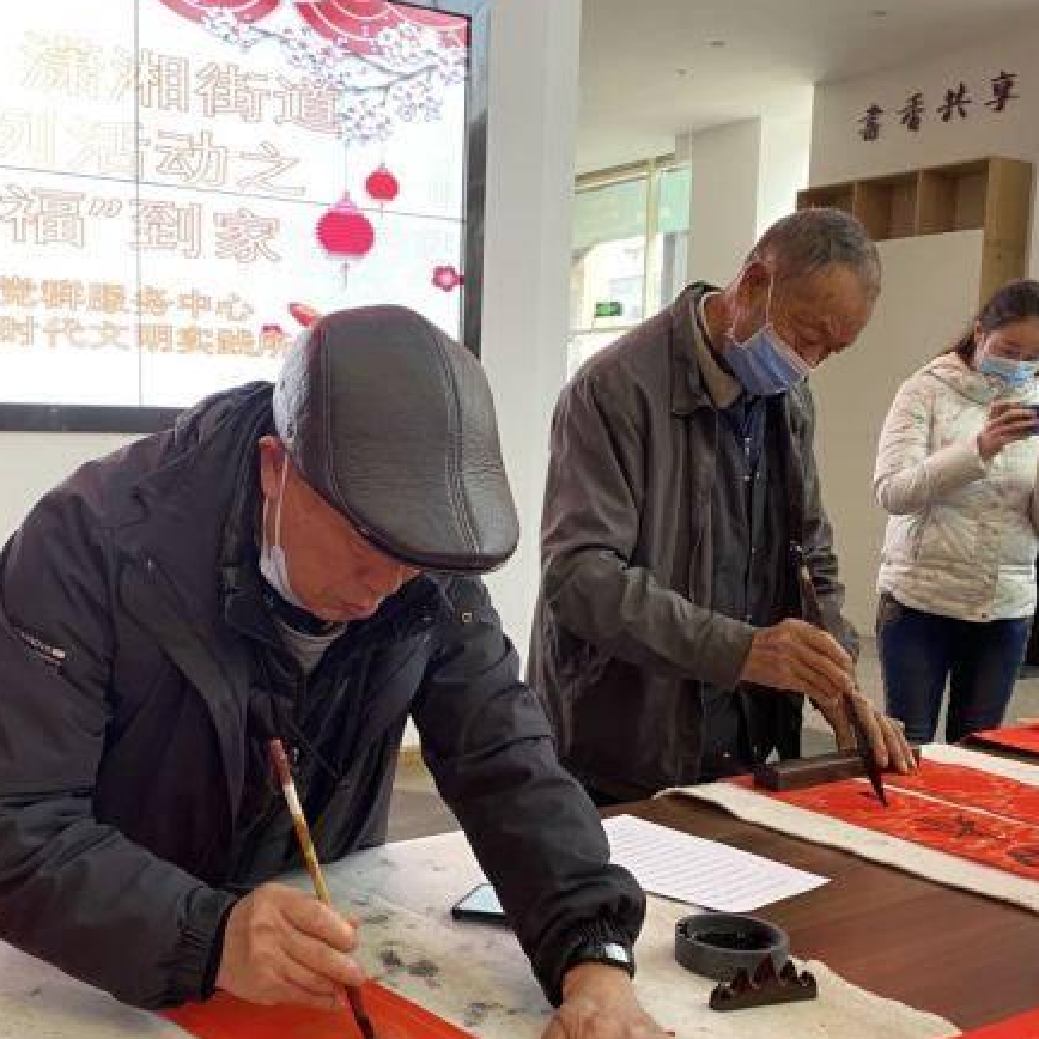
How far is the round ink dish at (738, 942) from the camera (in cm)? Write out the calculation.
Edge pixels: (673, 947), (789, 947)
Real size across the line of sight ≈ 10.3 cm
Apparent size = 789 - 673 = 116 px
Focal length ≈ 1330 px
Depth = focal length · real size / apparent size = 1330 · 10.3 / 116 = 118.1 cm
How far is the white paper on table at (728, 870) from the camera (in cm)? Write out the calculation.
Edge pixels: (602, 820), (820, 887)
Real size across the line of sight ≈ 24.5 cm
Apparent size = √((820 - 602)² + (887 - 820)²) = 228 px
Depth = focal length · real size / apparent size = 1330 · 24.5 / 228 = 142.9 cm
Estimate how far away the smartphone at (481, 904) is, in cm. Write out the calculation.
Edge pixels: (450, 913), (505, 913)
Real size across the line of sight ≈ 5.4 cm
Apparent size = 505 - 450 = 55 px
Depth = focal length · real size / apparent size = 1330 · 5.4 / 55 = 130.6 cm
